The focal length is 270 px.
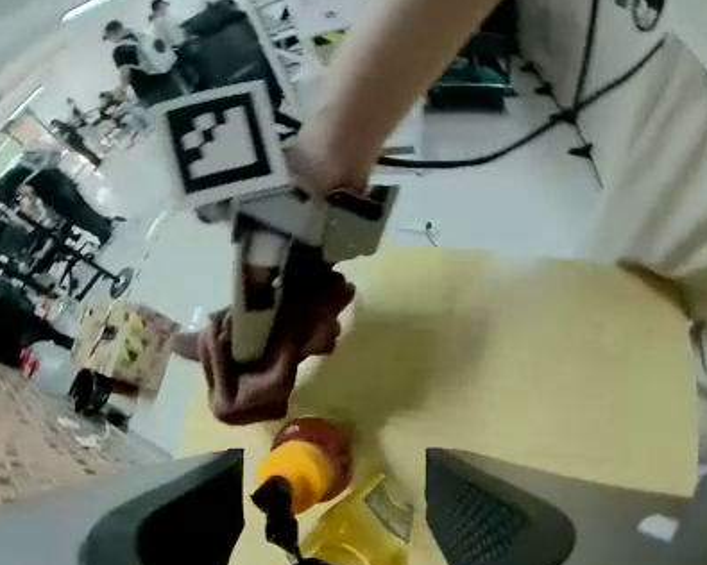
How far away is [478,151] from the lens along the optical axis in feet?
5.107

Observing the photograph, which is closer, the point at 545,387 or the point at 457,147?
the point at 545,387

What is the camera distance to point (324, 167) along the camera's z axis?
0.182 metres

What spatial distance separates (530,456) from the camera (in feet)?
0.623

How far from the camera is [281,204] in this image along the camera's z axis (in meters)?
0.152

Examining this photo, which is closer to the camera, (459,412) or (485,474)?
(485,474)

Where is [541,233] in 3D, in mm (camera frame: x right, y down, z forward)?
(906, -259, 1188)

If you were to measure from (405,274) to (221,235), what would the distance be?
1705 millimetres

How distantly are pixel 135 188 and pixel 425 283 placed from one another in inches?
150.64

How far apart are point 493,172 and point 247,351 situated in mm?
1681

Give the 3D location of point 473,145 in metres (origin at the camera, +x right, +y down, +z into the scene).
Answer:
(0.753, -0.873, 1.589)

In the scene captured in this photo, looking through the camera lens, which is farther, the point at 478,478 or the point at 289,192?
the point at 289,192

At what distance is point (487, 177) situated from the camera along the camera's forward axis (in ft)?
4.694

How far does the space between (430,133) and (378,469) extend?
6.510 ft

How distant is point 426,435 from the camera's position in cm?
22.1

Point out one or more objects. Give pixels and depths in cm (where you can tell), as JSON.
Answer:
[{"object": "cloth", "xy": [274, 358], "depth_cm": 19.1}, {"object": "small yellow bottle", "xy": [360, 533]}]

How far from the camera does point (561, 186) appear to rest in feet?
4.300

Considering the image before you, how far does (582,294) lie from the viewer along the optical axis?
0.836ft
